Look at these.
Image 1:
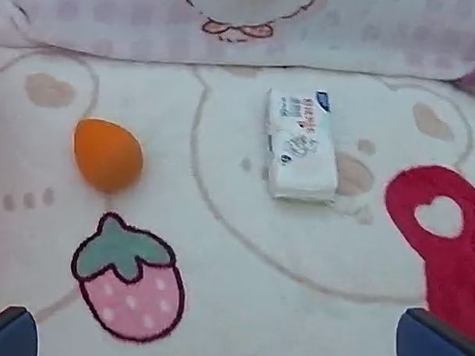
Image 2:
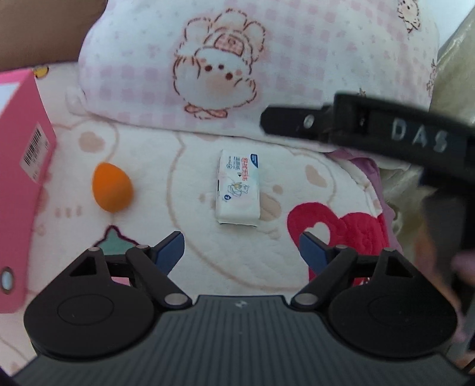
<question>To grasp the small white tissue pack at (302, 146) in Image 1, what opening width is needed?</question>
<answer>It measures about 1.8 inches.</answer>
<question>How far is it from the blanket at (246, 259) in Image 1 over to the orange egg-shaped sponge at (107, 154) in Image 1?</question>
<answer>Approximately 4.2 inches.</answer>
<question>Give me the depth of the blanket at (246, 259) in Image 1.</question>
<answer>Depth: 14.1 inches.</answer>
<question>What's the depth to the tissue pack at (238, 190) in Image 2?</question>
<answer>9.0 inches or so.</answer>
